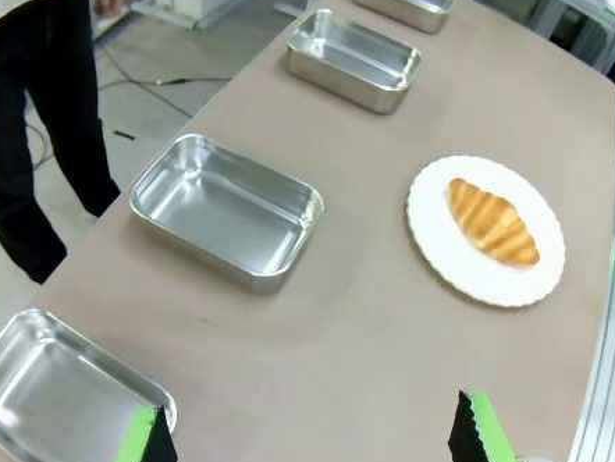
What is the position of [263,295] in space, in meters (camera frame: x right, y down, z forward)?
(-0.046, 0.067, 0.522)

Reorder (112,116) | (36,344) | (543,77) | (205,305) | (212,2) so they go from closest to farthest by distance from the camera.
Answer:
(36,344), (205,305), (543,77), (112,116), (212,2)

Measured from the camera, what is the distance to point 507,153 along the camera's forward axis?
2.328 feet

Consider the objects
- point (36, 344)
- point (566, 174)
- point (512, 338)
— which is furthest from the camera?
point (566, 174)

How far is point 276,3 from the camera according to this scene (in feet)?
7.634

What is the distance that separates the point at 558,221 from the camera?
0.657 metres

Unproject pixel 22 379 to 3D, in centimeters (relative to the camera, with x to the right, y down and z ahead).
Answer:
(-27.5, 13.9, 41.8)

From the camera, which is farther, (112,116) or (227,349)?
(112,116)

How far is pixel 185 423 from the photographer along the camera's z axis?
0.434 meters

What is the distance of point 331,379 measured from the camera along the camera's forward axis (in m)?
0.484

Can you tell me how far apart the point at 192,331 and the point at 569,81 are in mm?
834

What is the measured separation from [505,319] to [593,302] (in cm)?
15.4

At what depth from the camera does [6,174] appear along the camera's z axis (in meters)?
0.937

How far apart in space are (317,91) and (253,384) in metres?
0.429

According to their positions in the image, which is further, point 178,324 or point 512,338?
point 512,338

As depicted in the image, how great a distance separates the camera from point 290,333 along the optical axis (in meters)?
0.503

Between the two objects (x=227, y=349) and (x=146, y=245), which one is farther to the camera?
(x=146, y=245)

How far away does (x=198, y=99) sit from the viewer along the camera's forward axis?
75.09 inches

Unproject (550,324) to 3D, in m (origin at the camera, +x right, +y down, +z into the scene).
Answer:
(0.300, 0.109, 0.564)

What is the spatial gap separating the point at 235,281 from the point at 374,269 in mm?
158

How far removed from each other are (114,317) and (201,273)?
102 millimetres

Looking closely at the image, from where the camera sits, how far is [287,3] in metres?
2.380

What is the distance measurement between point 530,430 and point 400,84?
0.508m
